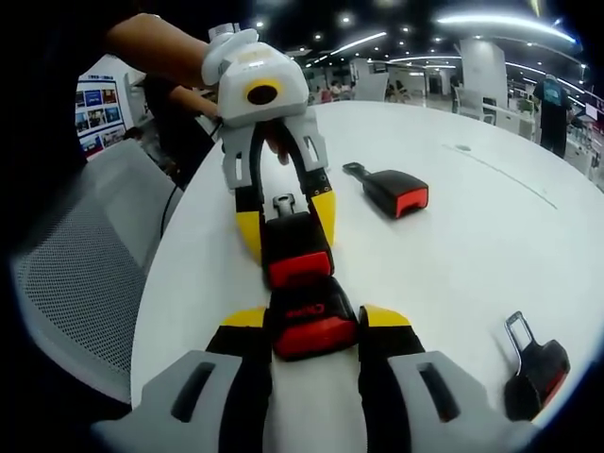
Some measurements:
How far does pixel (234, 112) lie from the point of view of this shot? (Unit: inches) About 4.9 in.
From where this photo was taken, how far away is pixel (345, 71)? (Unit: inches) About 184.3 in.
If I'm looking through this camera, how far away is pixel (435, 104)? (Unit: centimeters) About 344.1 cm.
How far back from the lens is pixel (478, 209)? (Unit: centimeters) About 18.0 cm.
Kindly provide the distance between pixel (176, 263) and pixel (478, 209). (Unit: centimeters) About 38.3 cm.
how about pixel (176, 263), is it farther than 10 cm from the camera Yes.
